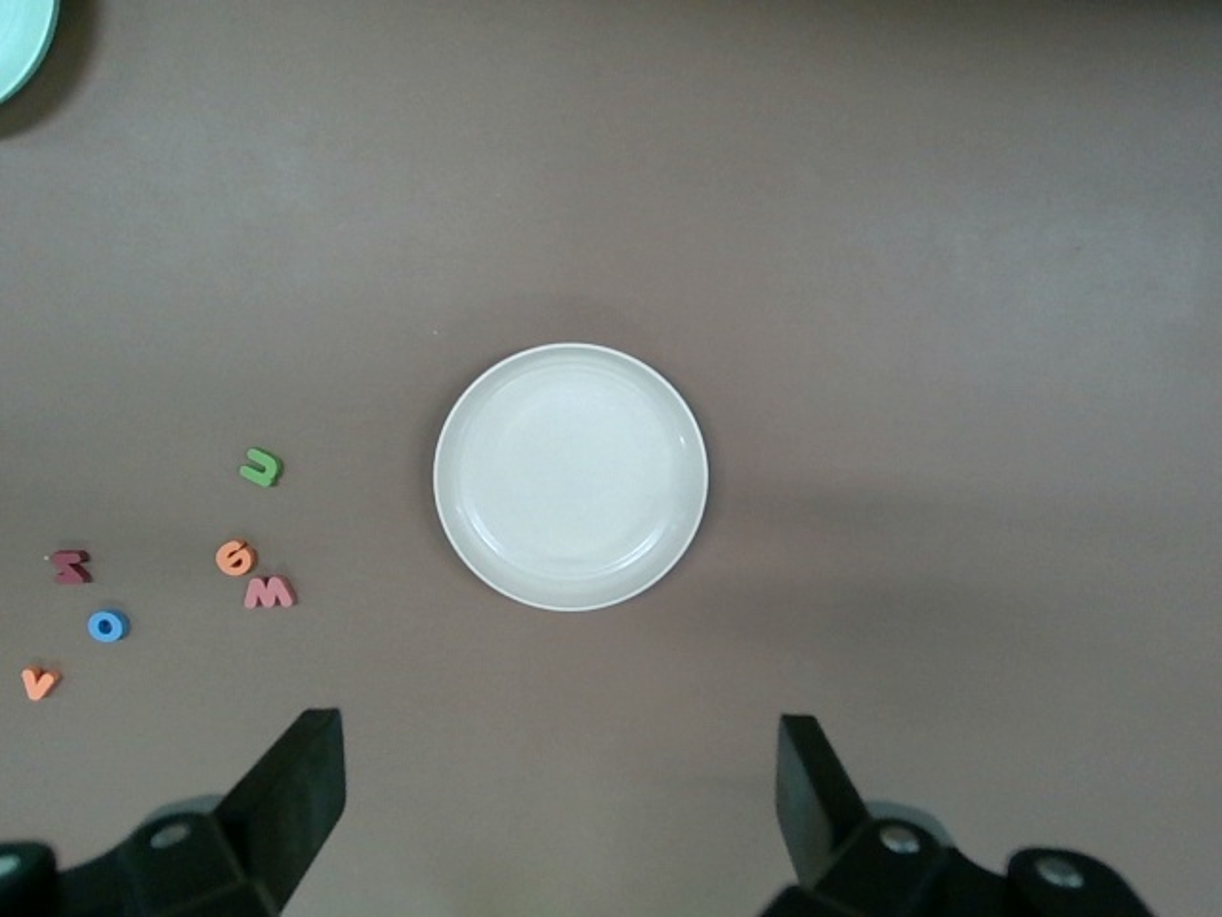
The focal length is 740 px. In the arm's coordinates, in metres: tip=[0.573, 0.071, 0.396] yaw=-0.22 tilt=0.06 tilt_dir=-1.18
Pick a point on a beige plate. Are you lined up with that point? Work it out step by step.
Beige plate: at (569, 480)
Spot straight below the gripper: (578, 456)
Gap right in the image ≈ -0.007 m
Gap up in the image ≈ -0.019 m
Image right, in the arm's axes = (cos(yaw), sin(yaw)) = (cos(-0.22), sin(-0.22)) = (0.976, -0.218)
Image up, in the arm's axes = (-sin(yaw), cos(yaw)) = (0.218, 0.976)
Move = gap right × image right + gap up × image up = -0.007 × (0.976, -0.218) + (-0.019) × (0.218, 0.976) = (-0.011, -0.017) m
Goal = tip + move = (0.573, 0.071) + (-0.011, -0.017) = (0.562, 0.054) m
Distance to move = √((-0.011)² + (-0.017)²) = 0.02025 m
Lined up (within 0.02 m)? 0.02025 ≥ 0.02, so no
